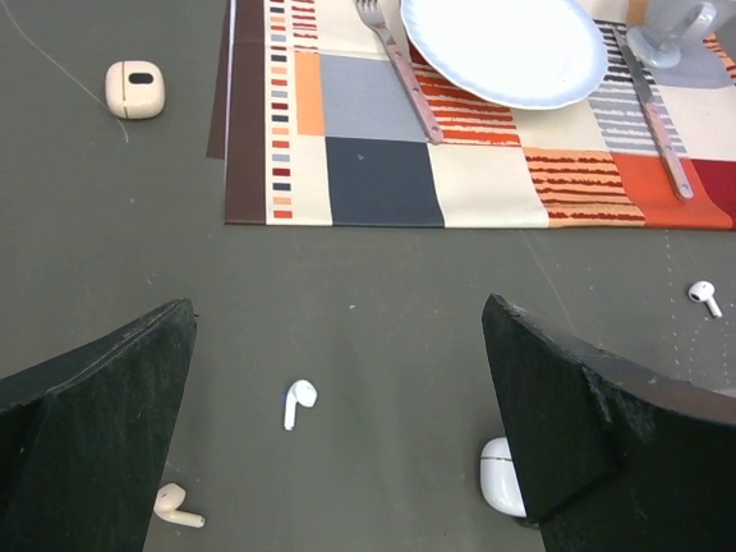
Query: Tell me whether the jaws would still fall short of the white earbud at pixel column 303, row 392 once pushed 0.09 meters along their axis. Return a boolean.
Result: False
Query: What's the lateral misalignment of the white earbud at pixel column 303, row 392 relative to the jaws? No need to be exact.
Result: My estimate is 0.02 meters left.
